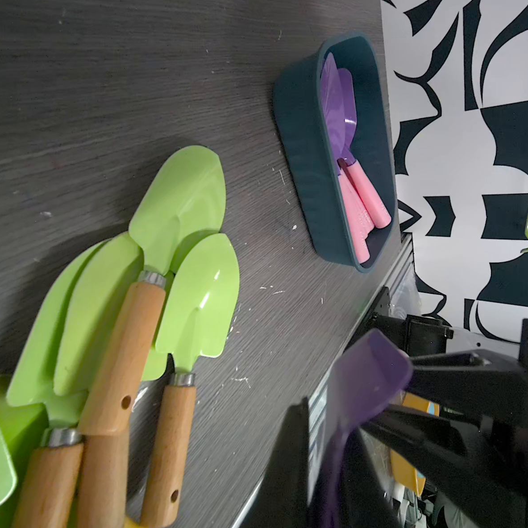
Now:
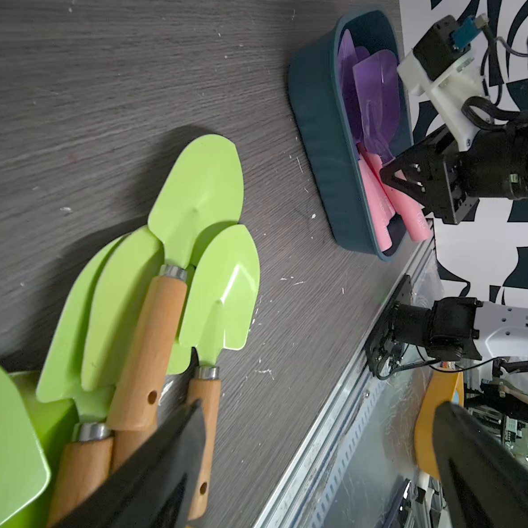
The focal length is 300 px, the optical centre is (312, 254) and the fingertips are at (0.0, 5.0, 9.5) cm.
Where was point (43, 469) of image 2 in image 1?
[9, 475]
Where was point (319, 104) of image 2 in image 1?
[303, 121]
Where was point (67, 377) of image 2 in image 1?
[39, 381]
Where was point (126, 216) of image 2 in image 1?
[107, 222]
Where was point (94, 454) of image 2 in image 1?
[63, 459]
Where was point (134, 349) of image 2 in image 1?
[109, 354]
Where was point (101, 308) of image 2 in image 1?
[78, 313]
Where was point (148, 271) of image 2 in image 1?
[127, 277]
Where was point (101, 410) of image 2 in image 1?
[72, 415]
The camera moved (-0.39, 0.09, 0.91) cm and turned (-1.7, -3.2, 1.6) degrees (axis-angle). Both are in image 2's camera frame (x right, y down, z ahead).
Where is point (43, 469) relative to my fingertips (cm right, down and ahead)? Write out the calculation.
Match in image 1: (9, 475)
Lens distortion: small
Without the rotation = (9, 475) rotated by (1.7, 3.2, -1.6) degrees = (52, 458)
Parallax in y = 458 - 469 = -11 px
Pixels from centre = 458 - 254 = 204 px
Depth = (focal length * move down - pixels from centre * move ahead) / parallax = (300 * 0.09 - 204 * 0.91) / (-11) = (27 - 185.64) / (-11) = -158.64 / (-11) = 14.4 cm
Right of the camera ≈ -13.0 cm
Down from the camera ≈ 9.7 cm
From the fingertips = (right, down, depth) - fingertips = (-13.0, 9.7, 14.4) - (0.0, 5.0, 9.5) = (-13.0, 4.7, 4.9) cm
Would the fingertips close on that exact spot? no
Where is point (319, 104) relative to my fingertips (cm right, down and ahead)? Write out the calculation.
Match in image 1: (303, 121)
Lens distortion: small
Without the rotation = (303, 121) rotated by (1.7, 3.2, -1.6) degrees = (316, 110)
Parallax in y = 110 - 104 = 6 px, too small to triangulate
Estimated depth ≈ 26.6 cm
Right of the camera ≈ 0.6 cm
Down from the camera ≈ -12.5 cm
From the fingertips = (right, down, depth) - fingertips = (0.6, -12.5, 26.6) - (0.0, 5.0, 9.5) = (0.6, -17.5, 17.1) cm
Would the fingertips close on that exact spot? no
